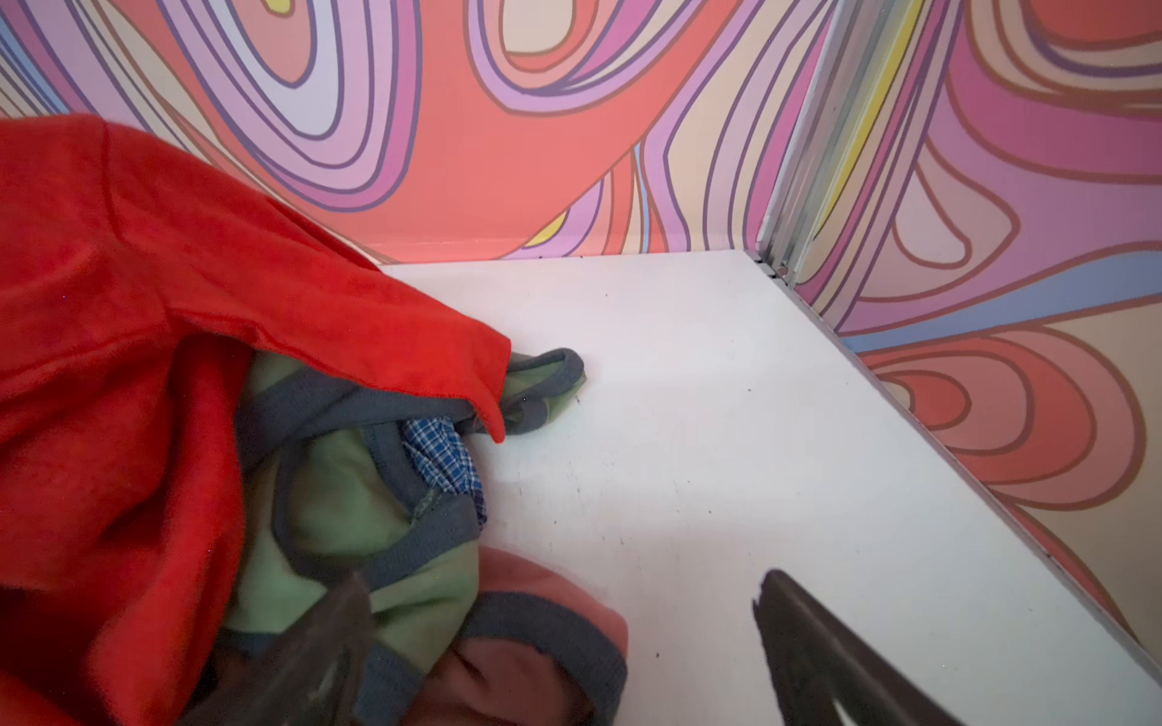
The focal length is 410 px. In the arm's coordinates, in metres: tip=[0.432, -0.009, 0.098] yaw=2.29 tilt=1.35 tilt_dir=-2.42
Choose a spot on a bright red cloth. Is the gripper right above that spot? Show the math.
Bright red cloth: pixel (151, 258)
Where the gripper would land: (552, 681)
Offset right in the picture ≈ -0.109 m
Offset up in the picture ≈ 0.062 m
Picture right, in the arm's axes = (cos(yaw), sin(yaw)) = (cos(2.29), sin(2.29)) = (-0.659, 0.752)
Picture up, in the arm's axes = (-sin(yaw), cos(yaw)) = (-0.752, -0.659)
Move = offset right × picture right + offset up × picture up = -0.109 × (-0.659, 0.752) + 0.062 × (-0.752, -0.659) = (0.025, -0.123) m
New position = tip + move = (0.432, -0.009) + (0.025, -0.123) = (0.457, -0.132) m
Length of the move = √(0.025² + (-0.123)²) = 0.126 m
Lined up (within 0.02 m)? 0.126 ≥ 0.02, so no
